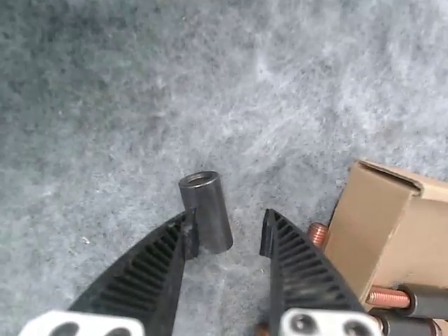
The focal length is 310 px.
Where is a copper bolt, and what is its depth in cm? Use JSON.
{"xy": [318, 233], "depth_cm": 16.4}
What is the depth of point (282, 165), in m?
0.157
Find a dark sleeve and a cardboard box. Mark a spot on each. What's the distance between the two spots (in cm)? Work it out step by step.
Dark sleeve: at (206, 209), depth ≈ 13.7 cm
Cardboard box: at (392, 223), depth ≈ 13.4 cm
Gap in the image plane ≈ 7.9 cm
Depth gap = 13.7 − 13.4 = 0.3 cm
Straight-line distance = √(gap in the image plane² + depth gap²) = √(7.9² + 0.3²) = 7.9 cm
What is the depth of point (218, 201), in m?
0.139
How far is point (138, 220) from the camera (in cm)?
14.1
